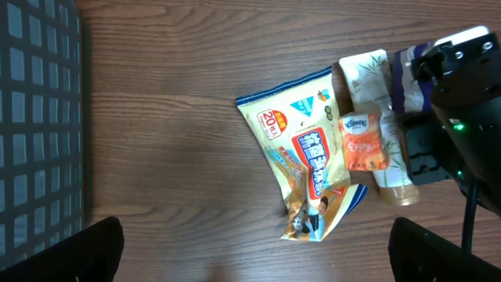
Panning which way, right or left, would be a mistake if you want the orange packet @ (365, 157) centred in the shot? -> left
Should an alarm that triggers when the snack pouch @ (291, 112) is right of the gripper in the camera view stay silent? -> no
